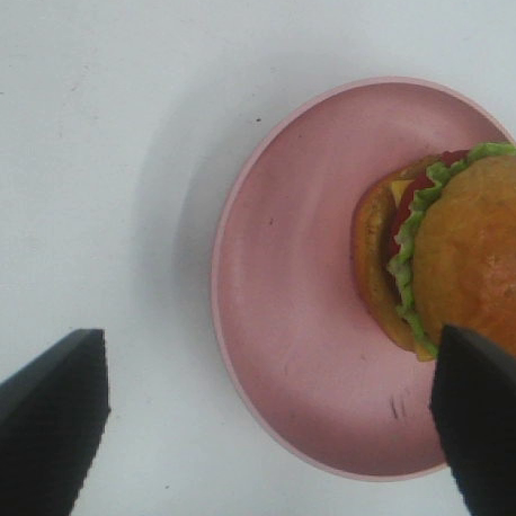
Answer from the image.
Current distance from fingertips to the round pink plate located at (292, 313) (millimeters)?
174mm away.
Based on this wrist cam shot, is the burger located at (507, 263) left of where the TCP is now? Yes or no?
No
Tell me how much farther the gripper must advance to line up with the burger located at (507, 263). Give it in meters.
About 0.107m along the axis.
